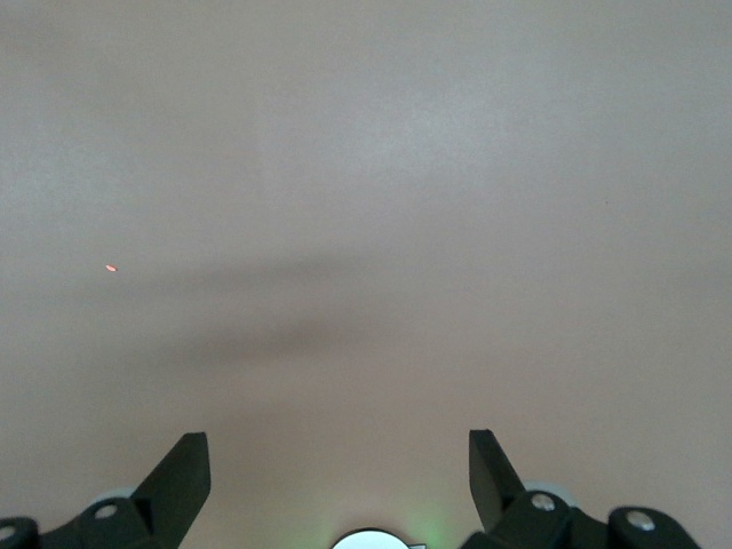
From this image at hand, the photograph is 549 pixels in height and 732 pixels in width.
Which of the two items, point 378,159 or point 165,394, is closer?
point 378,159

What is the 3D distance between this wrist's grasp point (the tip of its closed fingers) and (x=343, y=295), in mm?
476

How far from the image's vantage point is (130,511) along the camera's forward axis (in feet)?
0.34

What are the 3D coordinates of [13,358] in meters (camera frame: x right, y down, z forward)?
(-0.530, 0.123, 0.653)

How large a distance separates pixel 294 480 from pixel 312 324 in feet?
0.86

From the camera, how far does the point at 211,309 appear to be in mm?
641

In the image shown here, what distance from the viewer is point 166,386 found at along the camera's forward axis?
66.5 cm

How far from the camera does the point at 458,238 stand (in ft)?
2.04

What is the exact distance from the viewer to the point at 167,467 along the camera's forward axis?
0.12 metres

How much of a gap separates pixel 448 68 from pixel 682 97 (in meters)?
0.32

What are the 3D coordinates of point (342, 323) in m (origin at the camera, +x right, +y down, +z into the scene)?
(-0.038, 0.068, 0.647)

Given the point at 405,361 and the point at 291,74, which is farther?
the point at 405,361

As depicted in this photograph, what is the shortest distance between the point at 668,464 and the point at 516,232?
1.511 ft

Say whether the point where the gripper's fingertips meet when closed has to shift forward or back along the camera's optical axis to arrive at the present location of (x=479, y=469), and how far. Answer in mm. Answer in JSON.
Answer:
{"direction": "back", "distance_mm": 22}

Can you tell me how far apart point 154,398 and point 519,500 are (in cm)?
68.0

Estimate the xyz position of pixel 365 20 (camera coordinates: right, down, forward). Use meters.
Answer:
(-0.004, -0.328, 0.563)

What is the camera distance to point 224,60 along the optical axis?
1.874ft

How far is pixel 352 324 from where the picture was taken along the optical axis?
64.8 cm

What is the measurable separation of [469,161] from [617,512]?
21.69 inches

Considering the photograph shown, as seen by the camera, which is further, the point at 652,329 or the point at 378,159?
the point at 652,329

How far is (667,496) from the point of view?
713mm

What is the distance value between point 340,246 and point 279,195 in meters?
0.11

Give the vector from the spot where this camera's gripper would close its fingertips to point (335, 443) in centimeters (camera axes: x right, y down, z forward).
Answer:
(-4.1, 20.0, 52.3)

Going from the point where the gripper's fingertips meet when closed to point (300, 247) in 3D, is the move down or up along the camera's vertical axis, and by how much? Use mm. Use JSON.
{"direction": "up", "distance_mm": 100}

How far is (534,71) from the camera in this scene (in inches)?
22.75
